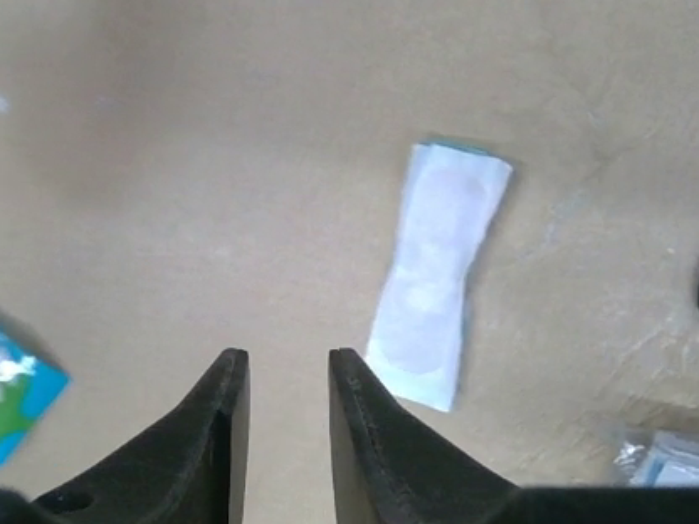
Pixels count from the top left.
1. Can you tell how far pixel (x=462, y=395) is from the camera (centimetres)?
Looks like 25.7 cm.
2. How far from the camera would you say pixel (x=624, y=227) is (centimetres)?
Somewhere near 23.1 cm.
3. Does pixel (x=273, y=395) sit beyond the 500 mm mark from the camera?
No.
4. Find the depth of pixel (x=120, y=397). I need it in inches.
The depth is 10.8 in.
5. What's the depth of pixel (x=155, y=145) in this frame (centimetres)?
That's 24.0 cm.
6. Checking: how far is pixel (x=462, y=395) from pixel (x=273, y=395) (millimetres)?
Estimated: 68 mm.
